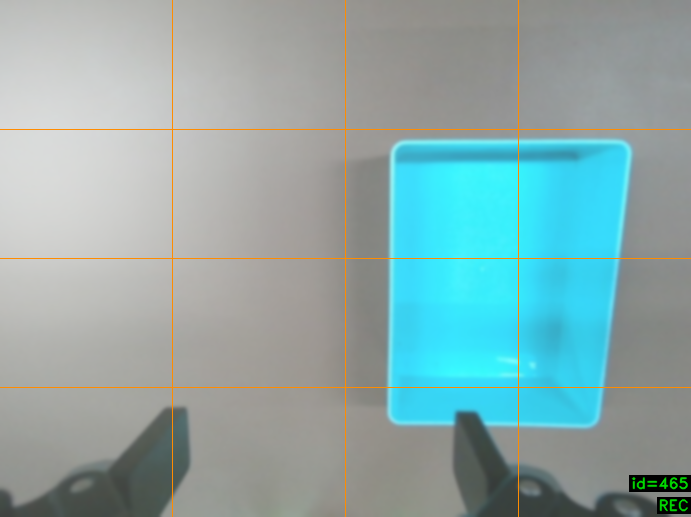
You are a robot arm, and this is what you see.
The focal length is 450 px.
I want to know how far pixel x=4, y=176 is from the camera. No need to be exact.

57 centimetres

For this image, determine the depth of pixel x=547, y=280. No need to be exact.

55 centimetres

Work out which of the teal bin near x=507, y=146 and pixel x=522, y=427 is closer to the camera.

The teal bin near x=507, y=146

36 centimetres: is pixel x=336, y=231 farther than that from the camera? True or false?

True

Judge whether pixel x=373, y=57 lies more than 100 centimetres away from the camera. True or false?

False

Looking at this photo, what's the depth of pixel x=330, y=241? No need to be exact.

56 centimetres

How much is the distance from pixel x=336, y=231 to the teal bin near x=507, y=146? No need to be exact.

22 centimetres

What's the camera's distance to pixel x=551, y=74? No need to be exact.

50 centimetres

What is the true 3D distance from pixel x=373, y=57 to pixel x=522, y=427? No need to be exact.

50 centimetres

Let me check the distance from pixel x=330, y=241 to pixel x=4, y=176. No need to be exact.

42 centimetres

